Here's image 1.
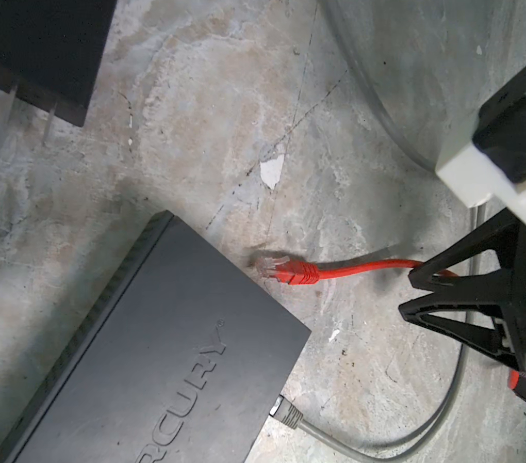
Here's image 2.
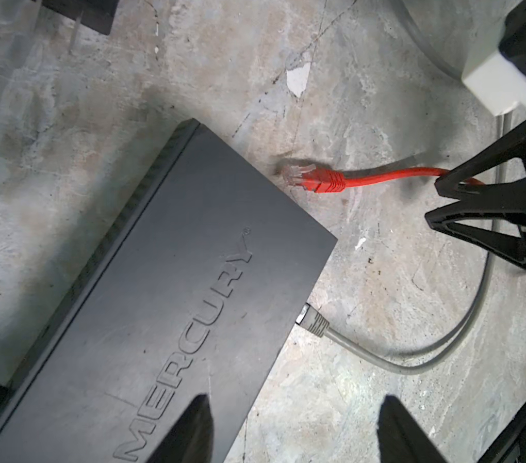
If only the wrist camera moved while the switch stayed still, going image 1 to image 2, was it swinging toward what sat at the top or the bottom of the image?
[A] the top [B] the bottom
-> [B]
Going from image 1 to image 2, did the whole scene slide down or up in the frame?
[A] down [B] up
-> [B]
